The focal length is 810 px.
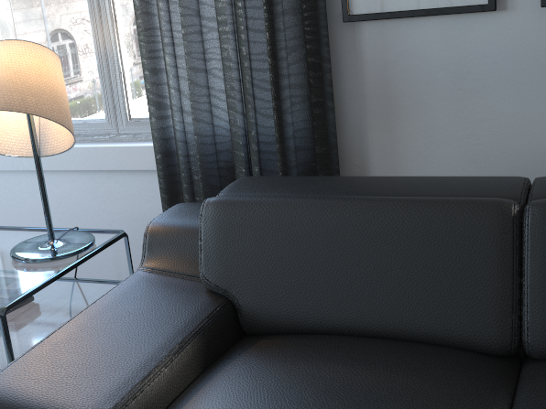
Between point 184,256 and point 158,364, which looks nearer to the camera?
point 158,364

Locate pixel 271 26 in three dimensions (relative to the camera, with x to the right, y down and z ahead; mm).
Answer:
(-4, -508, 2296)

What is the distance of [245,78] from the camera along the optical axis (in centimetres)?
236

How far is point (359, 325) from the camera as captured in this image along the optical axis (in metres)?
1.77

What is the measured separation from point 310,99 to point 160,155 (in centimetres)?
53

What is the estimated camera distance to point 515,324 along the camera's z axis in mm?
1654

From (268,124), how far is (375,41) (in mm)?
391

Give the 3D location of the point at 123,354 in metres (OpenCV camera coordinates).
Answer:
(-0.30, 0.30, 1.64)

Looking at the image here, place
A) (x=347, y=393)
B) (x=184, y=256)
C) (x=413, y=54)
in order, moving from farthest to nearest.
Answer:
(x=413, y=54)
(x=184, y=256)
(x=347, y=393)

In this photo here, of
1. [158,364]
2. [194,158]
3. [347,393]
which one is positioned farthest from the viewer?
[194,158]

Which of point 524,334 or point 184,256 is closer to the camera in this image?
point 524,334

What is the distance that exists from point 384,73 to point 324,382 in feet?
3.58

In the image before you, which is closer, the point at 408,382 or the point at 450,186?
the point at 408,382

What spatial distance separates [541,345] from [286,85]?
1.08m

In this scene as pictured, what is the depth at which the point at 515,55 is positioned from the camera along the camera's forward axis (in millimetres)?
2206

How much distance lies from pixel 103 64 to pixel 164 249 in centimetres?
94

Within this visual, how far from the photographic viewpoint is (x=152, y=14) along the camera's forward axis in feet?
8.07

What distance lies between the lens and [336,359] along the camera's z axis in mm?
1664

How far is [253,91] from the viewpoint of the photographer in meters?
2.37

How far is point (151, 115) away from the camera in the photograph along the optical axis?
2.54 meters

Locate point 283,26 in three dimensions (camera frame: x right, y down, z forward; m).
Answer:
(0.03, -0.51, 2.31)

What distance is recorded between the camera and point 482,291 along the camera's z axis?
167 centimetres

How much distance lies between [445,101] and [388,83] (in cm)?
17
